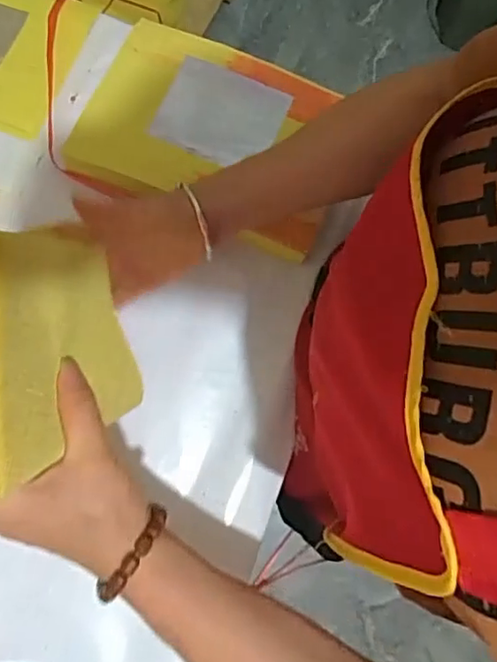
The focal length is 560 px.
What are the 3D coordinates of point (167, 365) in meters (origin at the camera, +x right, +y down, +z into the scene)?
(-0.068, 0.021, 0.472)

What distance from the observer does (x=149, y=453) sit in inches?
18.26

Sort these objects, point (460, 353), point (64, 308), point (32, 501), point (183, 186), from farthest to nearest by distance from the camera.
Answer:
1. point (183, 186)
2. point (64, 308)
3. point (32, 501)
4. point (460, 353)

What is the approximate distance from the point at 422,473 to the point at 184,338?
0.908 feet

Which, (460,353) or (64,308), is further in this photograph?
(64,308)

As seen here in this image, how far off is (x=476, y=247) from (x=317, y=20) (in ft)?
5.33

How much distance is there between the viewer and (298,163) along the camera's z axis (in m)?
0.37

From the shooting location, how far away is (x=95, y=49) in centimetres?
48.2

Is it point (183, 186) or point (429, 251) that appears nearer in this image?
point (429, 251)

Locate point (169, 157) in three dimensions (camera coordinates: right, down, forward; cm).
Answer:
(-6.8, -14.8, 44.6)

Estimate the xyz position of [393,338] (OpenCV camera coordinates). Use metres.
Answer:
(0.061, -0.001, 0.255)

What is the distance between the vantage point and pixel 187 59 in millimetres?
457

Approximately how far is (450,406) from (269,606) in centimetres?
17.7

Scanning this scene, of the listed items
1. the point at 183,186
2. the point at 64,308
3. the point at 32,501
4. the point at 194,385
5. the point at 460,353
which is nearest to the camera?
the point at 460,353

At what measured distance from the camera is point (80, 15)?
49.7 cm

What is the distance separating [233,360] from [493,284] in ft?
0.93

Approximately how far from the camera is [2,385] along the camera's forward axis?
0.25 m

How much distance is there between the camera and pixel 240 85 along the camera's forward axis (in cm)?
46.5

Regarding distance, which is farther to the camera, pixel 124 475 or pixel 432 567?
pixel 124 475

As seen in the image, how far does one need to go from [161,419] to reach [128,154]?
0.704ft

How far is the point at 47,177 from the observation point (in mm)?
487

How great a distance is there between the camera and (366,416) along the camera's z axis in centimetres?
27.7

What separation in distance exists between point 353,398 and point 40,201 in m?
0.35
